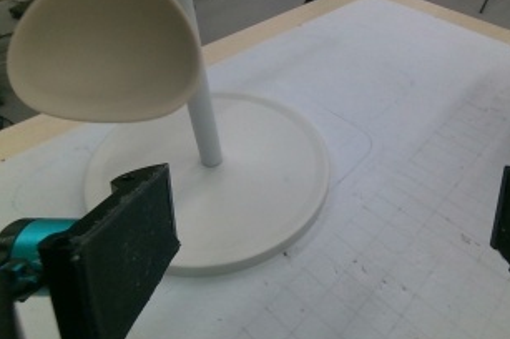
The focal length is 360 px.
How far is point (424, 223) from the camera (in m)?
0.299
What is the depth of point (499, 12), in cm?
227.6
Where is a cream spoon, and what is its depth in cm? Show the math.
Position in the image: (107, 45)
Edge pixels: (10, 42), (196, 42)
Apparent size = 196 - 10 = 186 px
Physical size ~ 8.7 cm
Distance from the camera = focal length * physical size / apparent size = 360 * 8.7 / 186 = 16.8 cm
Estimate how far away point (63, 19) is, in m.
0.169
